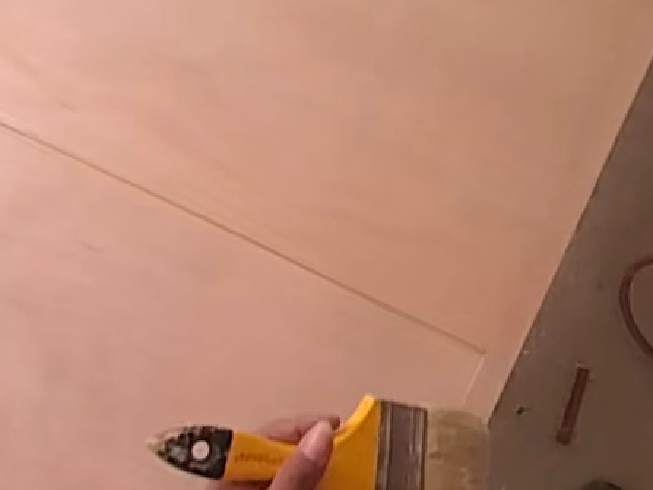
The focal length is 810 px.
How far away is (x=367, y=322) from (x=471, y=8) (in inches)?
9.92

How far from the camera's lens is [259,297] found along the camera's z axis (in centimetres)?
63.9

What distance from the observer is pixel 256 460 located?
1.593 feet

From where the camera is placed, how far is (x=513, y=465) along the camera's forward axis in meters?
1.20

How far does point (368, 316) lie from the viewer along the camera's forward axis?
62.5cm

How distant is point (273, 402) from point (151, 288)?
0.13 meters

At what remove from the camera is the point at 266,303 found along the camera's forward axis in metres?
0.64

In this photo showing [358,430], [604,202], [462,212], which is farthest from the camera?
[604,202]

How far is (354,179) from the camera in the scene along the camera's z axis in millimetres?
628

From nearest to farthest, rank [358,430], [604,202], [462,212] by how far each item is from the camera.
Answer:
[358,430] → [462,212] → [604,202]

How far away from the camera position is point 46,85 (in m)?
0.66

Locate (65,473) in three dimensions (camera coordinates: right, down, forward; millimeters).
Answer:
(-195, 170, 618)

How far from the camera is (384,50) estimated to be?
62.3cm

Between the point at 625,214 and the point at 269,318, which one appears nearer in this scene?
the point at 269,318

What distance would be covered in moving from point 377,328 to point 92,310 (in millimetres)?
222

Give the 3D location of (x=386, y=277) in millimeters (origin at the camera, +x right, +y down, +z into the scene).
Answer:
(46, 25, 622)

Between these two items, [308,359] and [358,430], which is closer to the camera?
[358,430]

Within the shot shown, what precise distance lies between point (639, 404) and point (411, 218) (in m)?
0.73

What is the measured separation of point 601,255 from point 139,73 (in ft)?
2.58

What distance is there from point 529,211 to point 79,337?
35.7cm

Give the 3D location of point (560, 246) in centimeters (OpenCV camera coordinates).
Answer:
(16.9, 0.1, 58.0)

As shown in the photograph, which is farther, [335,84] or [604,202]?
[604,202]

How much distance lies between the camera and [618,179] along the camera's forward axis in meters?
1.16
